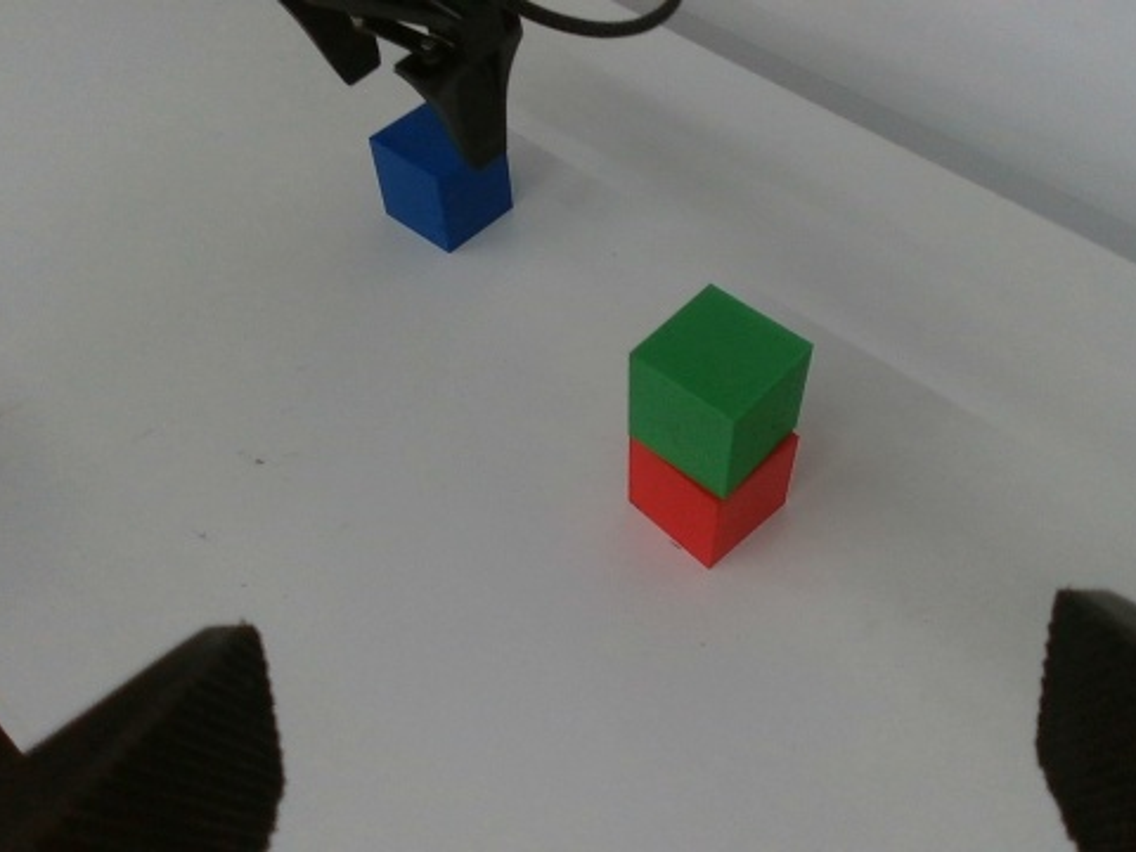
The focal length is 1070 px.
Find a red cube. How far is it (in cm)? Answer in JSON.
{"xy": [713, 502], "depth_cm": 41.3}
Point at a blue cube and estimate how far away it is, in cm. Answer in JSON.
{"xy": [436, 181], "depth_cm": 53.2}
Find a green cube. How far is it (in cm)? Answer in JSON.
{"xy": [720, 384], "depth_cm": 38.2}
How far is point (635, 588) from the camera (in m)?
0.442
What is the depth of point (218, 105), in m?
0.628
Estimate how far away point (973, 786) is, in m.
0.393
